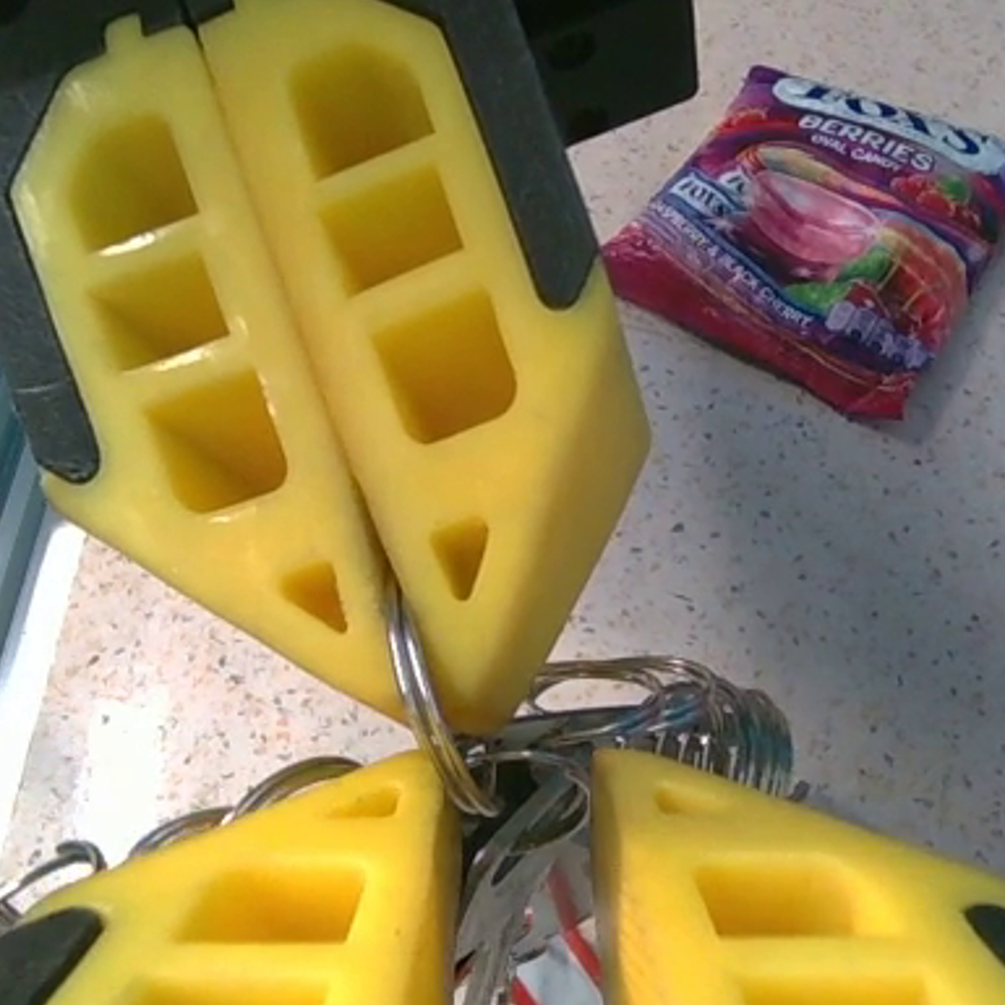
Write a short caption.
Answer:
Yellow gripper fingers hold a metal ring above a speckled countertop.
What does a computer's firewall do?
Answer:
A firewall filters network traffic to block unwanted connections.
I want to know how far the purple berry sweet packet at column 820, row 244 is from the camera. Measure in m.
Answer:
approx. 0.370 m
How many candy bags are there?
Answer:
There is one candy bag.
In the real world, how wide is the purple berry sweet packet at column 820, row 244 (m)?
Answer:
approx. 0.114 m
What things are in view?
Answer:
In view are yellow and black gripper fingers, a bag of Fox's Berries candy, metal rings and a speckled countertop.
